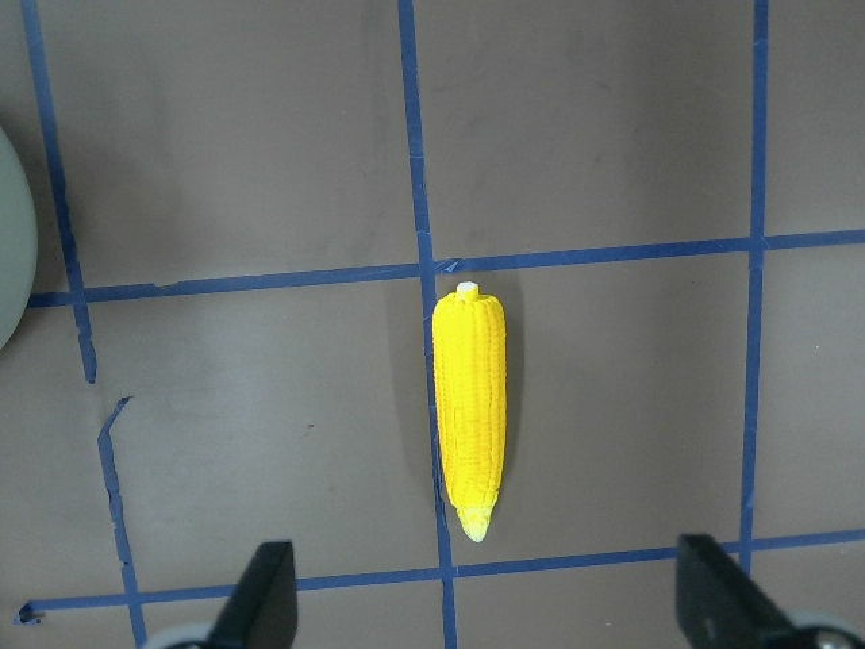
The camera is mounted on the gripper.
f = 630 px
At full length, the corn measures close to 0.186 m.
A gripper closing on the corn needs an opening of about 0.046 m.
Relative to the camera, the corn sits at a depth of 0.403 m.
